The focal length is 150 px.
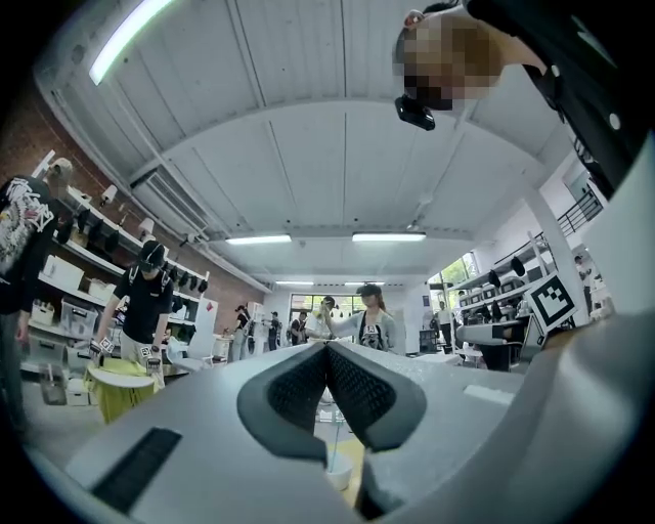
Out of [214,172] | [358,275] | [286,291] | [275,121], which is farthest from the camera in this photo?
[286,291]

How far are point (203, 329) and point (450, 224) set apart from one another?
5187 mm

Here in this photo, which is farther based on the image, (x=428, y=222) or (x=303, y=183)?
(x=428, y=222)

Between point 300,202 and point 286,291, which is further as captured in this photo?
point 286,291

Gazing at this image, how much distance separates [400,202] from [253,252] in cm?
351.7

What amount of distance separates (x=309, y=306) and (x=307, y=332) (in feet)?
12.546

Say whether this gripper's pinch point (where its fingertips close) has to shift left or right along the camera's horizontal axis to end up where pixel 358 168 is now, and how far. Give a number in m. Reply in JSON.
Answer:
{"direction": "right", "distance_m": 0.377}

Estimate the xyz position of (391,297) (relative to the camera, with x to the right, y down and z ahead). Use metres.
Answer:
(2.513, 1.381, 5.737)

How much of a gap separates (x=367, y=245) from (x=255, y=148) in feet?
8.923

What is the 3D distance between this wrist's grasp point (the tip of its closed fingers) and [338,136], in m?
1.863

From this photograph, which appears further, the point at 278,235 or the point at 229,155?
the point at 278,235

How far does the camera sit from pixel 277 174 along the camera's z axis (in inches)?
71.48

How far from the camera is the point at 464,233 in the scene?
264.0cm

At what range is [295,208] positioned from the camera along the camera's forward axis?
240.4 centimetres

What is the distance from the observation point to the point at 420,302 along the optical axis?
18.335 ft

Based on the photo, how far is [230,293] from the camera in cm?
425.7

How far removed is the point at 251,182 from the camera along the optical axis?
1.910 metres

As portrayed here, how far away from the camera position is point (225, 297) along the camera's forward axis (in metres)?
4.014

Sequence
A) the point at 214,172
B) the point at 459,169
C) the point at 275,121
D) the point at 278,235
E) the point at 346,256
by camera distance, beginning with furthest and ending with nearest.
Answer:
the point at 346,256
the point at 278,235
the point at 214,172
the point at 459,169
the point at 275,121

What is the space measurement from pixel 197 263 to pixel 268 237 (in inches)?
86.40

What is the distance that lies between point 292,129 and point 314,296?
540.8cm

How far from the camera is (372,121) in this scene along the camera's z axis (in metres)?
1.178

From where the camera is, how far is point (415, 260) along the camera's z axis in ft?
12.962

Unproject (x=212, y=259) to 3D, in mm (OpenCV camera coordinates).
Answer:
(-2852, -69, 3327)

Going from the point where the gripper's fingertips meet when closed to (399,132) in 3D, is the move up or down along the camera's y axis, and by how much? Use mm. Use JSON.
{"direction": "up", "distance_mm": 1404}

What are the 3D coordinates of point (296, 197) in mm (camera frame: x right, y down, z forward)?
(-464, -976, 2186)

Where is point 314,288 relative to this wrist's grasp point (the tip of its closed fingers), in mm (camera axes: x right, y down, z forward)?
(-513, 982, 5982)
